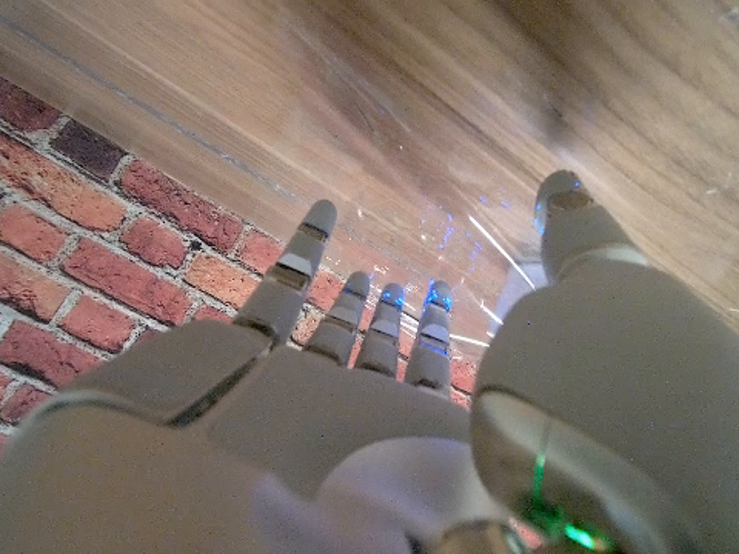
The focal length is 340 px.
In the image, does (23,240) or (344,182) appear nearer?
(344,182)

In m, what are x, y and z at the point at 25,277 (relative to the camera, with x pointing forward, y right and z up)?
(0.551, -0.492, -0.002)

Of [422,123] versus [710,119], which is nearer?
[710,119]

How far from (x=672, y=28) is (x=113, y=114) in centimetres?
52.8

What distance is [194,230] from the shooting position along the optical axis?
0.599 meters

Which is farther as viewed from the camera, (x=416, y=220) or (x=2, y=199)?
(x=2, y=199)

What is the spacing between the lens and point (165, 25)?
20.8 cm

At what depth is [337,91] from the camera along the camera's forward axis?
0.179 m

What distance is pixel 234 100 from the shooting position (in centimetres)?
24.7

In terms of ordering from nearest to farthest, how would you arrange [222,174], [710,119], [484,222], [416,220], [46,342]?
[710,119], [484,222], [416,220], [222,174], [46,342]

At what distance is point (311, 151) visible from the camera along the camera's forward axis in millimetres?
253

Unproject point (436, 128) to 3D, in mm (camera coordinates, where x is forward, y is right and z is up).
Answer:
(164, 33, 66)

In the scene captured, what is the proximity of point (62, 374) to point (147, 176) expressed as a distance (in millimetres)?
300

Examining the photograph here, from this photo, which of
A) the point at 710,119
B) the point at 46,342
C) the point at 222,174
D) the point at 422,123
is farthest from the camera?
the point at 46,342

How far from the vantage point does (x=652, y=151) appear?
113mm

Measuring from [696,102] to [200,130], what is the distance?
352 mm

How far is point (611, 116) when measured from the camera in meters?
0.111

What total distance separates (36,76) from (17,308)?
0.977ft

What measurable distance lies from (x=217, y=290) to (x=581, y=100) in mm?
586

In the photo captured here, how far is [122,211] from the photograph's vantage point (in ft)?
1.903

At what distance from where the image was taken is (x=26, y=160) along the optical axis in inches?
22.16

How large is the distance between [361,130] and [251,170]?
0.196 metres

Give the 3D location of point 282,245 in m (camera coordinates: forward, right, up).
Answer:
(0.623, -0.149, 0.050)
